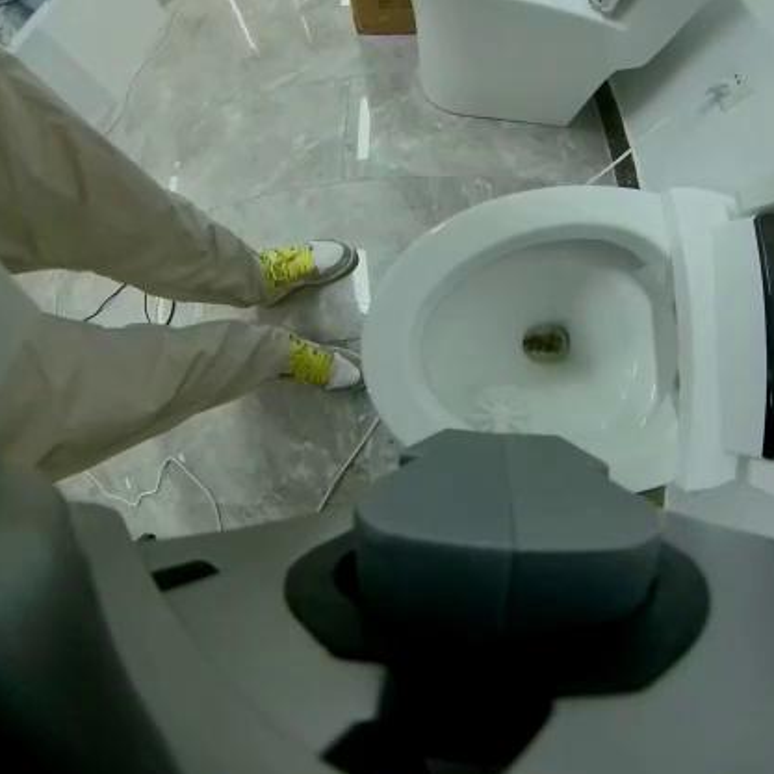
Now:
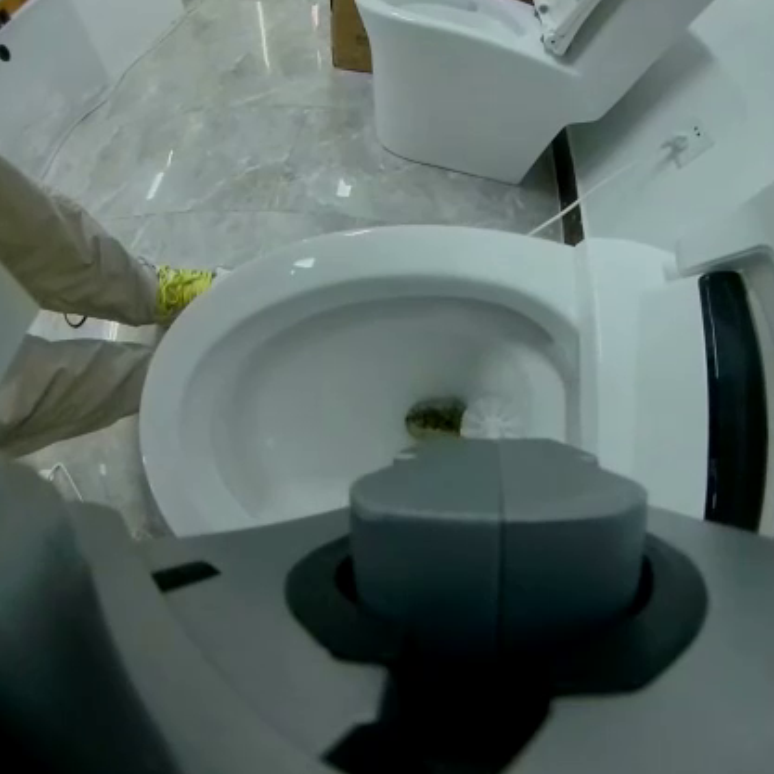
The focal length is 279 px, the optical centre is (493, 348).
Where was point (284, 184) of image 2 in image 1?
[350, 155]
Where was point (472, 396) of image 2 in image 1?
[575, 319]
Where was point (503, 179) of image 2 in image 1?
[553, 123]
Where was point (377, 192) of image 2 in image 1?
[441, 150]
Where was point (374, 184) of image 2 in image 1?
[436, 143]
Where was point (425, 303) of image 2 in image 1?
[556, 245]
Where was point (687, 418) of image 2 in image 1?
[751, 313]
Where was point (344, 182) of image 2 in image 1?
[407, 145]
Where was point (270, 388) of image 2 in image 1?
[450, 323]
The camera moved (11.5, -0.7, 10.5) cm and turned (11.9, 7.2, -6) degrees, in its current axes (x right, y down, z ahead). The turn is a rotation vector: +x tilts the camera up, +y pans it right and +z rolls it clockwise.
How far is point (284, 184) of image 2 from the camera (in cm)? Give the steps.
Same point in image 1: (350, 155)
Lens distortion: too large to triangulate
Estimated depth ≈ 54.1 cm
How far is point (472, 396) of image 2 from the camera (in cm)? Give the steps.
Same point in image 1: (575, 319)
Lens distortion: small
With the camera's turn undone = (575, 319) rotated by (-11.9, -7.2, 6) degrees = (538, 384)
Disparity in x = 538 - 472 = 66 px
Pixels from centre = 538 - 493 = 45 px
Depth = (focal length * move right - pixels from centre * move ahead) / disparity = (279 * 11.5 - 45 * 10.5) / 66 = (3208.5 - 472.5) / 66 = 2736 / 66 = 41.5 cm
